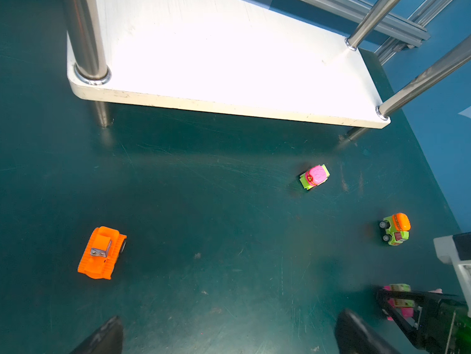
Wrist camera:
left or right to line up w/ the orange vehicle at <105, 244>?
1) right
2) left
2)
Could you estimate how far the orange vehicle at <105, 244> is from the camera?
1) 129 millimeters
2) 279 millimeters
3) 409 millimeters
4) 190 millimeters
4)
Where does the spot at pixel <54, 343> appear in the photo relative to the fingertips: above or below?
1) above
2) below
2)
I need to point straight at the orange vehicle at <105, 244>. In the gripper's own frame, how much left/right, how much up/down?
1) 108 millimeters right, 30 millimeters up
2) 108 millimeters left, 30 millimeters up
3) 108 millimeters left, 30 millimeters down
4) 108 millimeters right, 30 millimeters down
3)
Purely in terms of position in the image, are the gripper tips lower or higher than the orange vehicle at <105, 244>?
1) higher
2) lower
2)
